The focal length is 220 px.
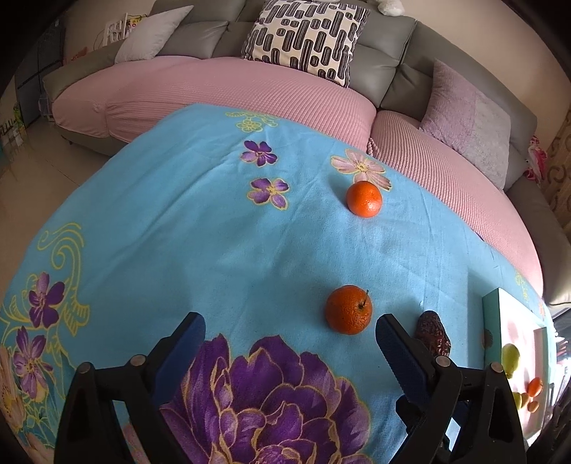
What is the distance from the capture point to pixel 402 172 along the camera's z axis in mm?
338

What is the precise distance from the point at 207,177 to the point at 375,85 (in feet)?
2.538

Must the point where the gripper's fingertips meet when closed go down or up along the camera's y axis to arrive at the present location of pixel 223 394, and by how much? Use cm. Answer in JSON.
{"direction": "down", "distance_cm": 4.9}

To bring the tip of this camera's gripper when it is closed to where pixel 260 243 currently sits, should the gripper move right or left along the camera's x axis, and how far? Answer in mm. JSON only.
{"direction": "left", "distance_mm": 22}

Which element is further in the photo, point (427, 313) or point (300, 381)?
point (427, 313)

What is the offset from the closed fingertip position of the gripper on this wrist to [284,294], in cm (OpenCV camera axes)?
(-0.3, -0.5, 2.1)

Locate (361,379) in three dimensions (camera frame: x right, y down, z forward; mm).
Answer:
(51, 90, 131)

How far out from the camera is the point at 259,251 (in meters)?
0.164

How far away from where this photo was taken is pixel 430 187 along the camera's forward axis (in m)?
0.322

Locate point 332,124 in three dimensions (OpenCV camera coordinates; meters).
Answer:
(0.079, -0.235, 0.349)

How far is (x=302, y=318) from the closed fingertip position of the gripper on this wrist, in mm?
20

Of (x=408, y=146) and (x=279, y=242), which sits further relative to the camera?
(x=408, y=146)

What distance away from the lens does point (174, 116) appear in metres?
0.238

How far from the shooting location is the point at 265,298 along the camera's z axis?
14.6 cm

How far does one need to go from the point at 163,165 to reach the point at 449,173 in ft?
1.710

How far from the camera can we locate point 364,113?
476 millimetres

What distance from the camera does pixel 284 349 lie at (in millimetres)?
131

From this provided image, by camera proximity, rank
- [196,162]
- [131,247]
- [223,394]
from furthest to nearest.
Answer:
[196,162]
[131,247]
[223,394]

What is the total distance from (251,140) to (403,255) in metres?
0.213

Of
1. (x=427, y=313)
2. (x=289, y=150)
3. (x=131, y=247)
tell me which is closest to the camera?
(x=131, y=247)

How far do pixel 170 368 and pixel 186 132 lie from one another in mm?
256

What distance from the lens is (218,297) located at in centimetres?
13.7

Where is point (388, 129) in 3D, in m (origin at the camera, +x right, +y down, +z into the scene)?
(0.251, -0.311, 0.455)

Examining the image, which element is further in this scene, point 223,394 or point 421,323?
point 421,323

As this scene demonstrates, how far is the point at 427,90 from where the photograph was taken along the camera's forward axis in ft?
1.668

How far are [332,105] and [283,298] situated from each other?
1.419 feet

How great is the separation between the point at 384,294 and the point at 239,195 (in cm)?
15.3
